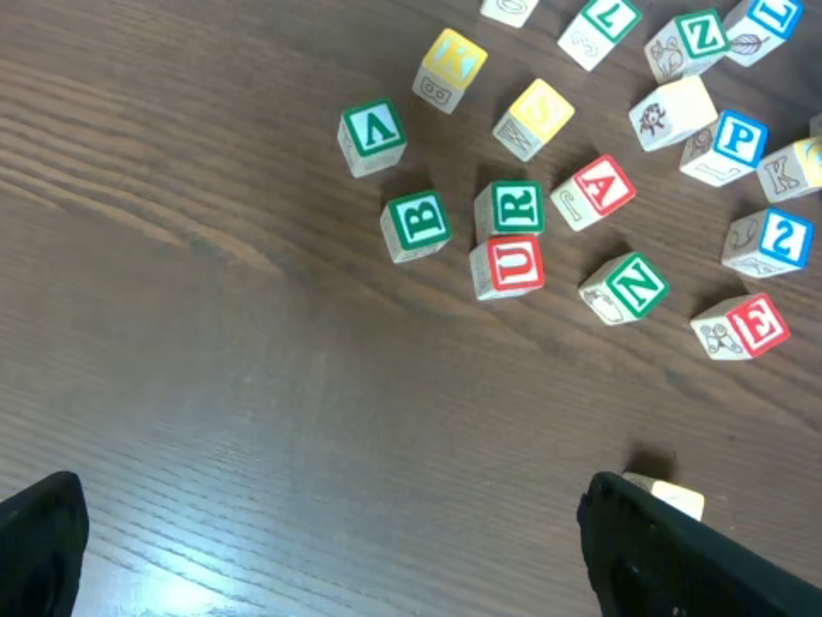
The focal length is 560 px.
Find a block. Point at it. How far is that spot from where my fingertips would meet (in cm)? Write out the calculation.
Where the fingertips would meet: at (324, 506), depth ≈ 9.5 cm
Block: at (540, 112), depth ≈ 32.3 cm
Forward = object depth − fingertip depth = 32.3 − 9.5 = 22.8 cm
Right of the fingertips ≈ 12.4 cm
Down from the fingertips ≈ -14.9 cm
Total distance = √(forward² + right² + down²) = √(22.8² + 12.4² + (-14.9)²) = 29.9 cm
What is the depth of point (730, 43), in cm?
34.0
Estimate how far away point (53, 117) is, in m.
0.33
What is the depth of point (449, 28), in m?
0.36
